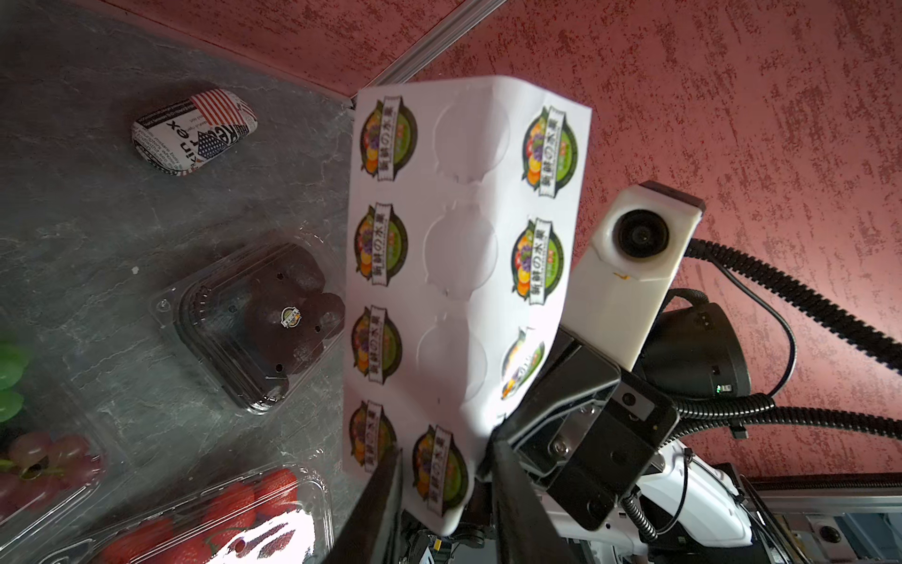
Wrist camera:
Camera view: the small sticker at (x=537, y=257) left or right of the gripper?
Confirmed: right.

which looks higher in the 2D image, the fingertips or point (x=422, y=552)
The fingertips are higher in the 2D image.

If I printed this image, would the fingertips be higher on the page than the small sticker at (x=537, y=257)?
No.

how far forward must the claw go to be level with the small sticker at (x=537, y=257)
0.7 in from the fingertips.

